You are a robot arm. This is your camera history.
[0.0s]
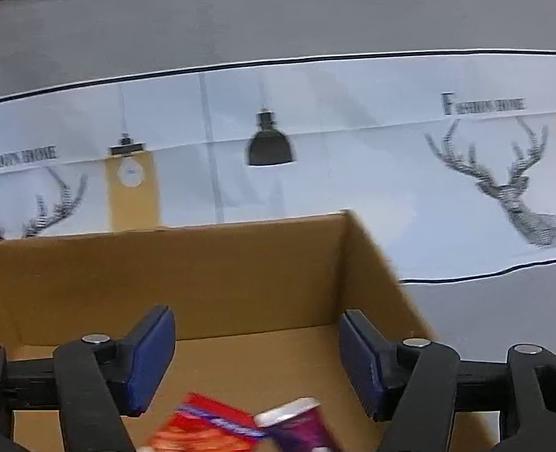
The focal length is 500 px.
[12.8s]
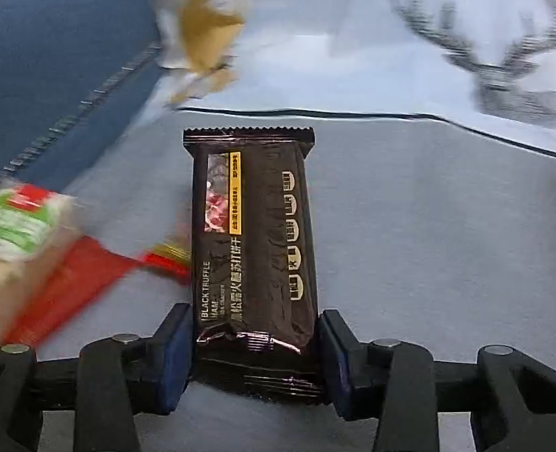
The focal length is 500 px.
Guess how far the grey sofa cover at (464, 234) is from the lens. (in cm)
22.4
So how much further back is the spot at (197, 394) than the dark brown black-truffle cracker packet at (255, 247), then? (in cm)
2.2
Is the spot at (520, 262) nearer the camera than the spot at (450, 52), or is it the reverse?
spot at (520, 262)
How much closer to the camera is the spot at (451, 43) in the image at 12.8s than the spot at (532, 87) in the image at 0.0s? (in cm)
23.2
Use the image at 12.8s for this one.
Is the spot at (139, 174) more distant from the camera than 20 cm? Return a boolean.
True
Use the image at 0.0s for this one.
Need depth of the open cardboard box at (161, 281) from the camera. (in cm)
36.2
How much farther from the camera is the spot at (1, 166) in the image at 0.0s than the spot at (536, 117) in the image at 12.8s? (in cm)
24.0
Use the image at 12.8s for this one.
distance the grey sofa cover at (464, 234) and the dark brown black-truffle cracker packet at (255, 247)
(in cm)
12.3
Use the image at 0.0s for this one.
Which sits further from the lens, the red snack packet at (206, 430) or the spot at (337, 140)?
spot at (337, 140)
